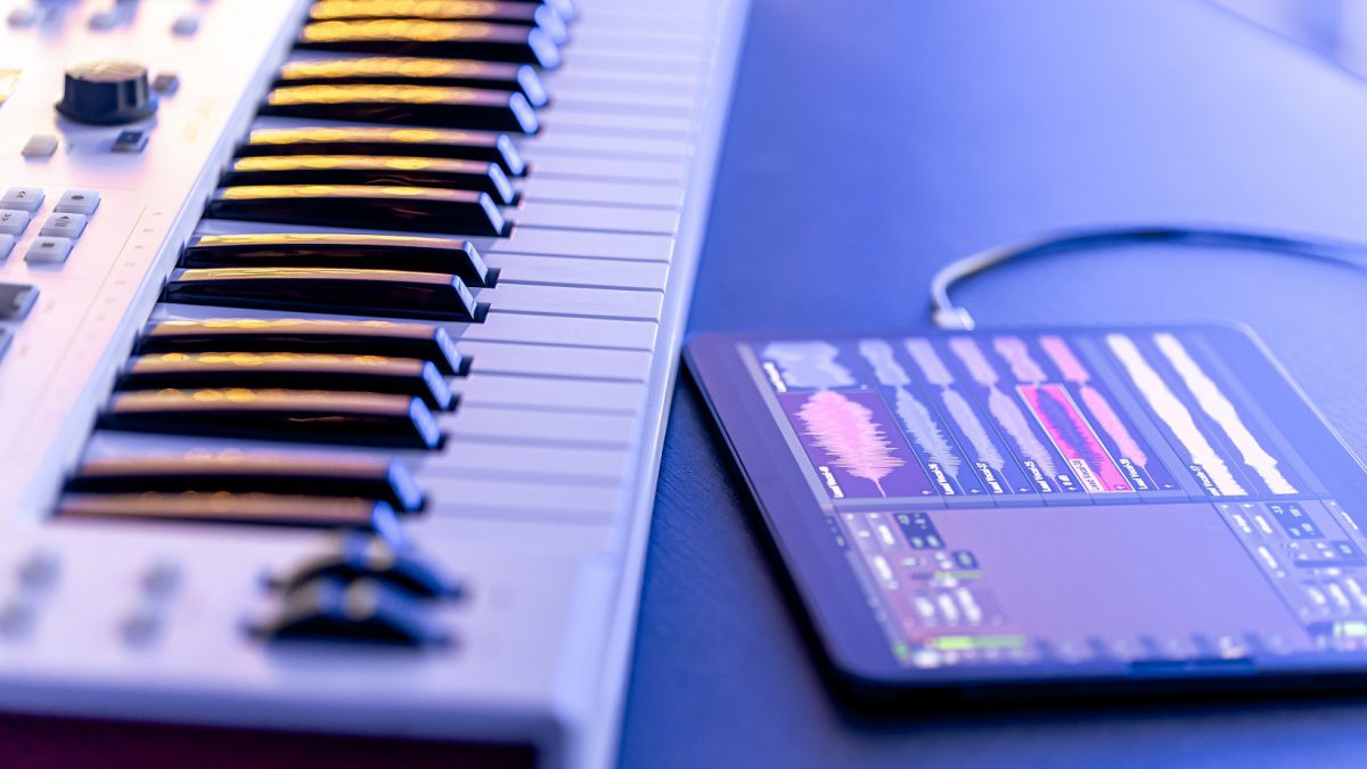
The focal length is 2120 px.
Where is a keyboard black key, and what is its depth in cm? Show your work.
Position in the image: (253, 475)
Endpoints: (75, 472), (415, 481)
Apparent size = √((415 - 75)² + (481 - 472)²) = 340 px
Actual size ≈ 8.3 cm
Distance = focal length · actual size / apparent size = 2120 · 8.3 / 340 = 51.8 cm
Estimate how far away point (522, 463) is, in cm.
53.2
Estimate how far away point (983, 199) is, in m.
0.723
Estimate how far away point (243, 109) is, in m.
0.653
